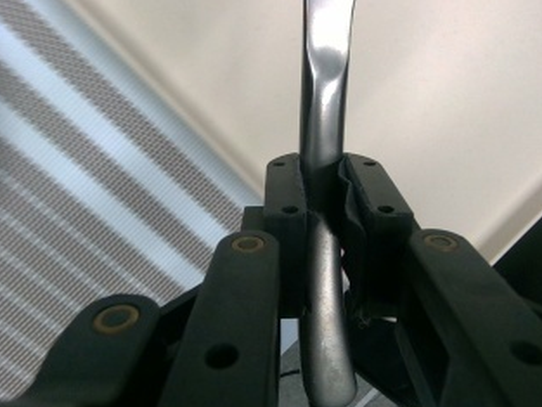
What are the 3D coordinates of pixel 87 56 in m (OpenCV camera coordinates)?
(-0.074, -0.060, 0.156)

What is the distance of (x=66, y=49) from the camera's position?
155mm

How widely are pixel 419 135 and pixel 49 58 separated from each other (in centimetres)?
16.5

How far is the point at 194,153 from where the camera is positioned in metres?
0.169

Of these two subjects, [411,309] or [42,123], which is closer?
[411,309]

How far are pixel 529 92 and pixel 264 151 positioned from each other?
0.142m

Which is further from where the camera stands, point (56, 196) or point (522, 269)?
point (522, 269)

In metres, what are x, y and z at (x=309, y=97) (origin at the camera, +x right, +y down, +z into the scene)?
(0.009, -0.026, 0.091)

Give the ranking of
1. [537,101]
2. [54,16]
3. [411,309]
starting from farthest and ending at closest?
[537,101] > [54,16] > [411,309]

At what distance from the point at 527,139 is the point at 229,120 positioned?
6.14 inches

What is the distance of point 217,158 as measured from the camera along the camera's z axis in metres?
0.171

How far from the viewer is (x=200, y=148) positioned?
0.556 feet

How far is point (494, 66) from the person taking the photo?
18.0cm

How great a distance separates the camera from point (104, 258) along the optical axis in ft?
0.562

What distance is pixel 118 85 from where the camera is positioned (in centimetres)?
16.0

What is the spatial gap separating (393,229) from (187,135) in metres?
0.114

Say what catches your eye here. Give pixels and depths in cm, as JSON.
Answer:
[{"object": "knife", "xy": [324, 170], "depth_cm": 9.8}, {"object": "tray", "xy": [489, 101], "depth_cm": 18.3}]

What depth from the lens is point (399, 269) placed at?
0.080 metres
